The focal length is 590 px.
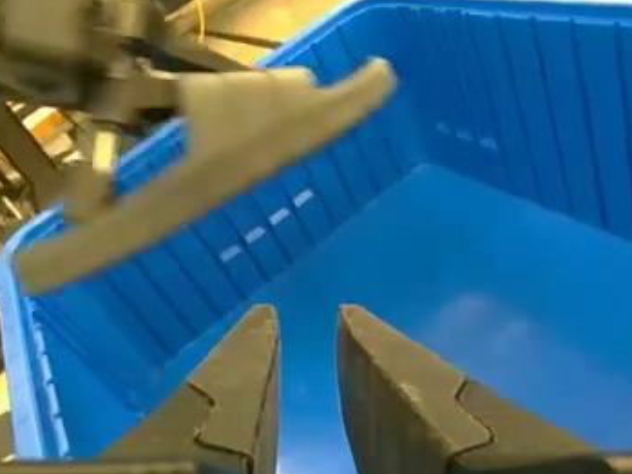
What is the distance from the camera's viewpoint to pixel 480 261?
21.62 inches

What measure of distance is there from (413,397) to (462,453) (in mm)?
13

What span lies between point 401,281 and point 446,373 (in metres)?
0.495

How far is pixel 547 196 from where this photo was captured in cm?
55.0

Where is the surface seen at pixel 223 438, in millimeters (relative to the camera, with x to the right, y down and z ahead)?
(-10, 21, 61)

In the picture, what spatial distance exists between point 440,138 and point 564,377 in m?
0.290

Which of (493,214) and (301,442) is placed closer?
(301,442)

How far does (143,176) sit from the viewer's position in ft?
1.764

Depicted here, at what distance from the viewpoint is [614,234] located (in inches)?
20.02

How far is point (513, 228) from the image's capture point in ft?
1.851

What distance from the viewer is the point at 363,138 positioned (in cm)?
64.5

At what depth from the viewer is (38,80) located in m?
0.287

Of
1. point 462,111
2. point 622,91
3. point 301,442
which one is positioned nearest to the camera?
point 622,91

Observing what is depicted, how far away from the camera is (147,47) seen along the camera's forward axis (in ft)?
0.998

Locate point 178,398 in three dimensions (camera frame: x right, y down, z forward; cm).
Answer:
(-1.6, 1.9, 6.9)

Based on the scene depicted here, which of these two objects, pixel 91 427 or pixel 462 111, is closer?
pixel 91 427

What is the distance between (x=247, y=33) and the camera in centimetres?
475.3

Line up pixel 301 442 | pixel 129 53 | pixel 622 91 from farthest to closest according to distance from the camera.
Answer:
pixel 301 442 > pixel 622 91 > pixel 129 53

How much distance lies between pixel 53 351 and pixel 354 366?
0.345 m

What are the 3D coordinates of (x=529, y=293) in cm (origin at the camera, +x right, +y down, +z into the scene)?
(17.3, 4.7, 50.2)

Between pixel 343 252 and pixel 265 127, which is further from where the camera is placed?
pixel 343 252

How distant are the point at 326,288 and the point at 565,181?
9.39 inches

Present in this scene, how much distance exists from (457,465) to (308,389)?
1.530ft
